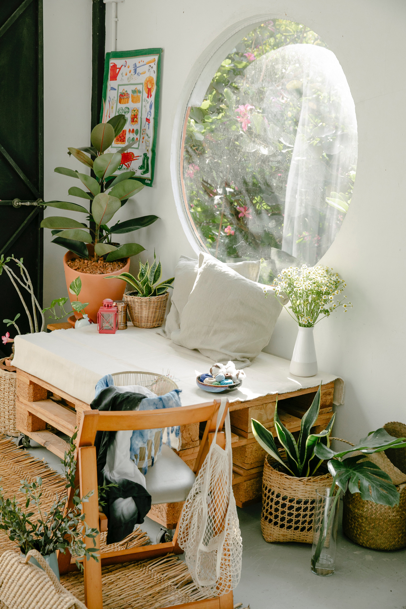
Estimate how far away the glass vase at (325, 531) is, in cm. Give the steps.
Opposite edges: (328, 487), (322, 576)
True size ≈ 33.7 cm
Size in the image = √((328 − 322)² + (576 − 487)²) = 89 px
Focal length ≈ 570 px
Depth = focal length × true size ÷ size in the image = 570 × 33.7 ÷ 89 = 215.8 cm
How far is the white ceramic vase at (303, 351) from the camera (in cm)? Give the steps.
Opposite edges: (306, 327), (303, 376)
True size ≈ 23.2 cm
Size in the image = √((306 − 303)² + (376 − 327)²) = 49 px
Depth = focal length × true size ÷ size in the image = 570 × 23.2 ÷ 49 = 269.9 cm
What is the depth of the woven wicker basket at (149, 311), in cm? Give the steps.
Opposite edges: (123, 297), (168, 297)
True size ≈ 26.8 cm
Size in the image = 168 − 123 = 45 px
Depth = focal length × true size ÷ size in the image = 570 × 26.8 ÷ 45 = 339.5 cm
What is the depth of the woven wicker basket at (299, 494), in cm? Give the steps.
Opposite edges: (268, 456), (268, 542)
True size ≈ 35.5 cm
Size in the image = 542 − 456 = 86 px
Depth = focal length × true size ÷ size in the image = 570 × 35.5 ÷ 86 = 235.3 cm
